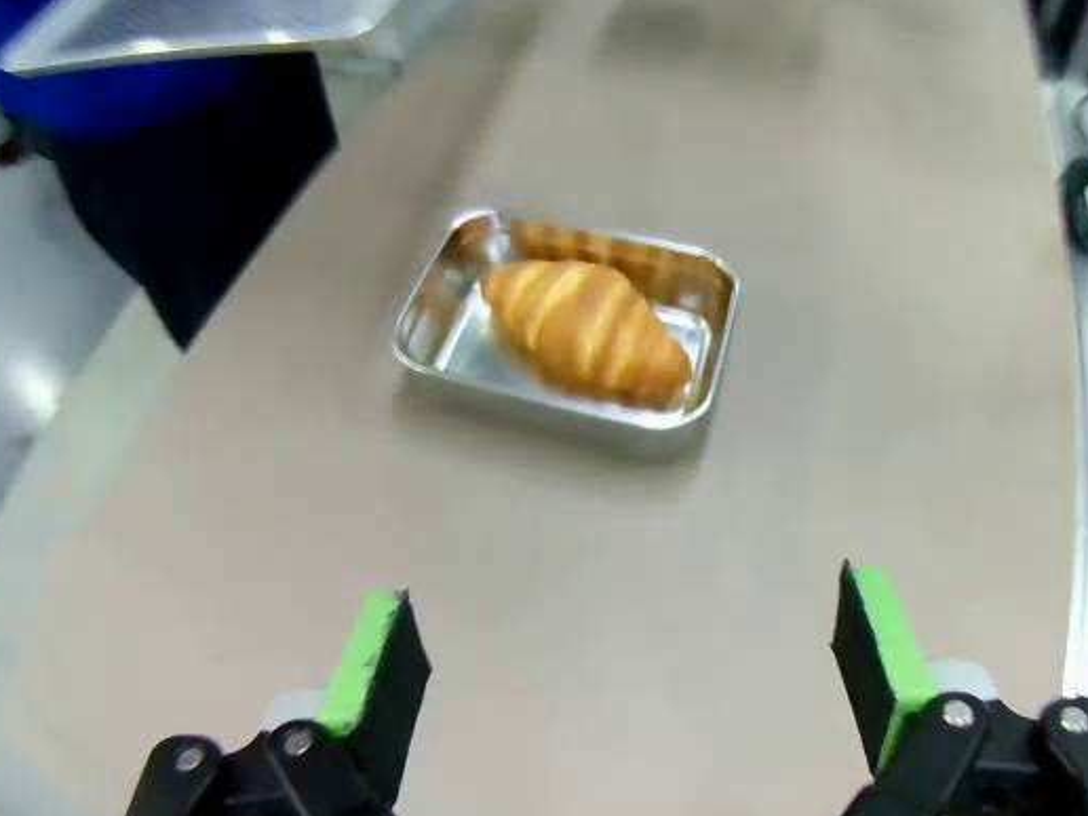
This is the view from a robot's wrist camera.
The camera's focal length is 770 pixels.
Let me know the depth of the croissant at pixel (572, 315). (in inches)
Roughly 17.4 in.
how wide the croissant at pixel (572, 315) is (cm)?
Roughly 7.4 cm.
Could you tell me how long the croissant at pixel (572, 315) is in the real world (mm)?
Roughly 128 mm.
